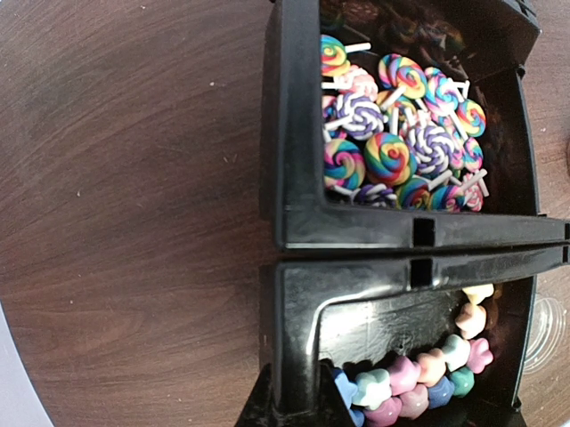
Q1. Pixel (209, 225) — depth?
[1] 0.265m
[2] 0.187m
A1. 2

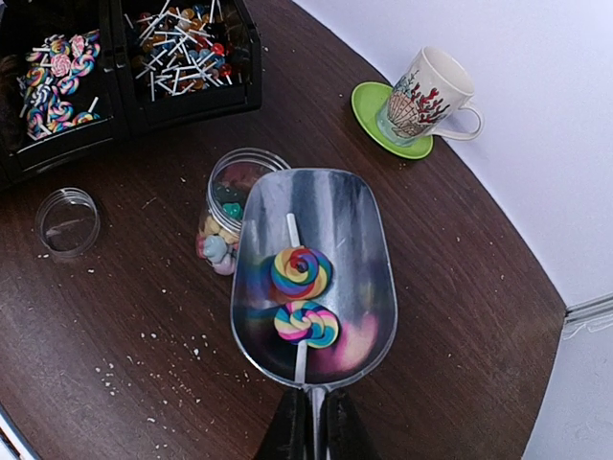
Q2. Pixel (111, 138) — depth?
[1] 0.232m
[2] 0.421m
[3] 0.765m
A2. 1

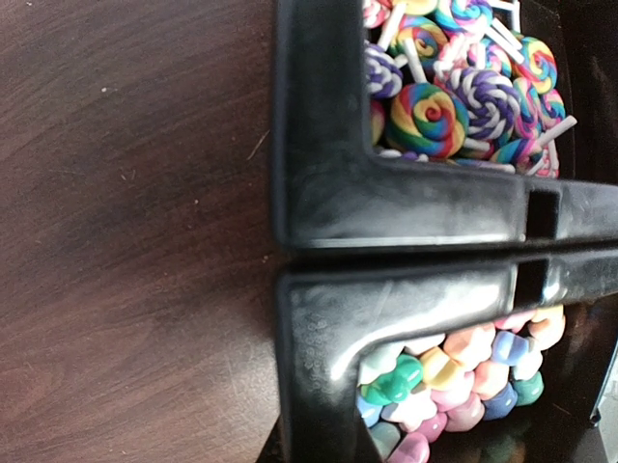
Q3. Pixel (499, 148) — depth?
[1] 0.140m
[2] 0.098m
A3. 2

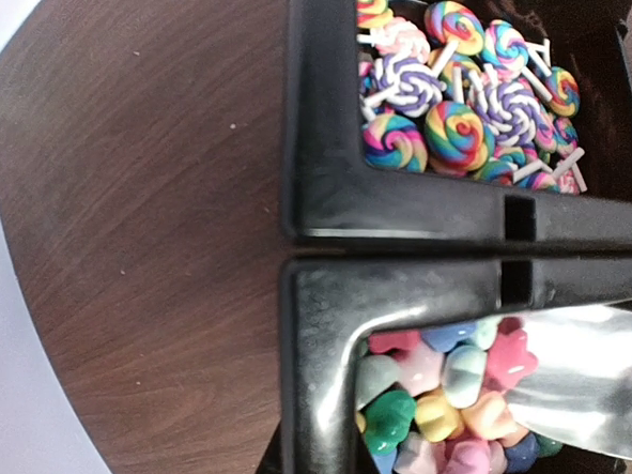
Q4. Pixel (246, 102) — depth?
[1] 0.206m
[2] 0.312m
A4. 1

